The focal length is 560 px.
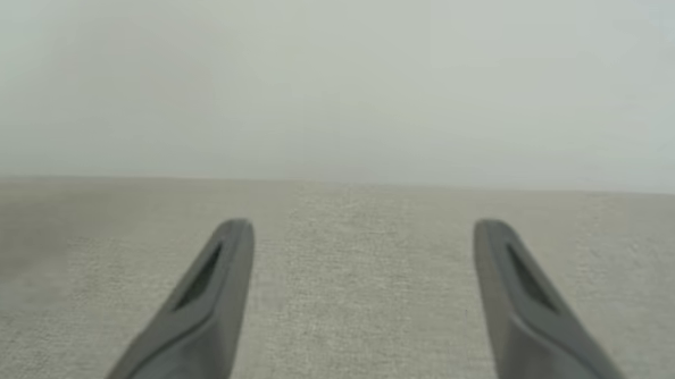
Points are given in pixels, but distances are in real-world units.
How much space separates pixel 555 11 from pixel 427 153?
0.615 ft

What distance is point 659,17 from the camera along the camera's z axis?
1.666 feet

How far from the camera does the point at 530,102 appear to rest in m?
0.562

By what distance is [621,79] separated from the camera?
0.539 m

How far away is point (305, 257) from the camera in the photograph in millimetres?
357

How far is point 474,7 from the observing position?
0.524 meters

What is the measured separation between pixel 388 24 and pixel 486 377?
37.5 centimetres

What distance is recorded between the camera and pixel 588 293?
317 millimetres

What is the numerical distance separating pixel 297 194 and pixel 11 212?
0.219m

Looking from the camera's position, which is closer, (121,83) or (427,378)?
(427,378)

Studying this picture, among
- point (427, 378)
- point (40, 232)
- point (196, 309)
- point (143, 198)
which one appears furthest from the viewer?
point (143, 198)

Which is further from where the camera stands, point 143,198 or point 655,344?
point 143,198

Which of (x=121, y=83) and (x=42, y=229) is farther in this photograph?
(x=121, y=83)

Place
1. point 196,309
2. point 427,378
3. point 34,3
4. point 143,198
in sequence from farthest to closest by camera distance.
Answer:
point 34,3, point 143,198, point 427,378, point 196,309

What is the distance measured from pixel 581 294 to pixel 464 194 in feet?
0.450

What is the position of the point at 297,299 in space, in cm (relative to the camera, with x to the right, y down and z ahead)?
(-2.3, 6.3, 32.1)

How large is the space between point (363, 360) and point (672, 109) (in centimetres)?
45.3

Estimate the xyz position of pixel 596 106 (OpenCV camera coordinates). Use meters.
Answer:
(0.262, -0.085, 0.555)

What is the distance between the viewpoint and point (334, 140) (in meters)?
0.611

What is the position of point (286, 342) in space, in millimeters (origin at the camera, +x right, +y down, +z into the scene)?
(-27, 80, 292)

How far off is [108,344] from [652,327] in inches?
11.55

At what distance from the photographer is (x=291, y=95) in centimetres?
59.2

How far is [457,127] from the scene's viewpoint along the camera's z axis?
23.02 inches
